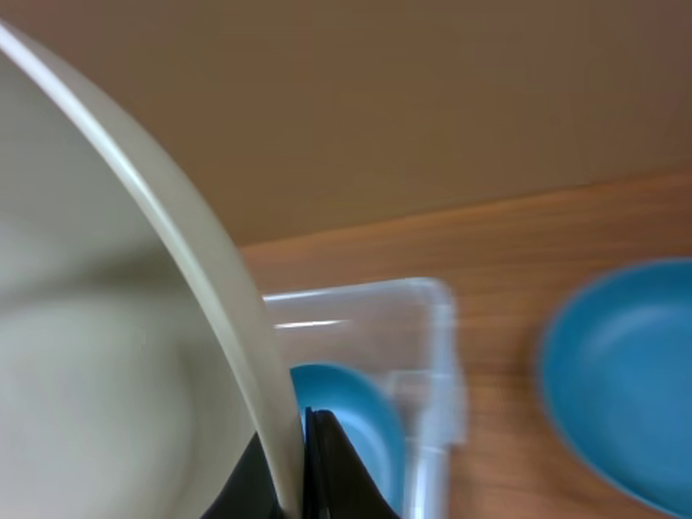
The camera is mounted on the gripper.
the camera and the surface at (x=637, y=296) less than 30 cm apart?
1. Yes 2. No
2
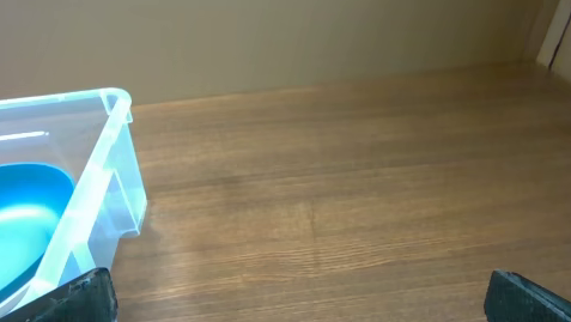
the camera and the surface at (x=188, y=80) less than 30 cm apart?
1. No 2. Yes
1
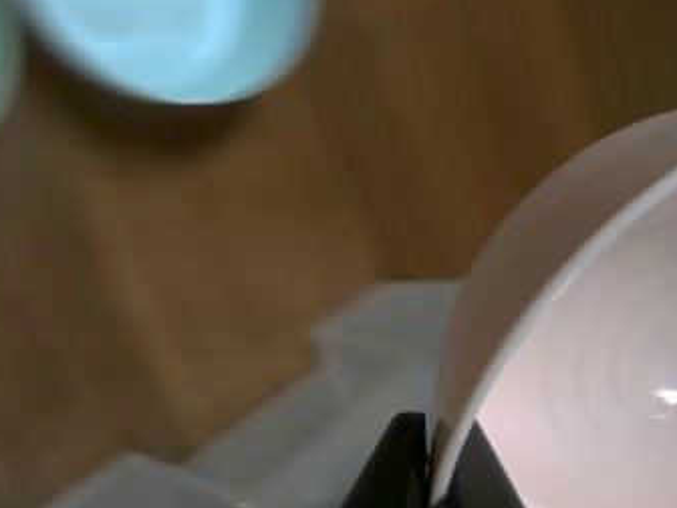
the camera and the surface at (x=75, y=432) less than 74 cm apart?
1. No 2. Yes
2
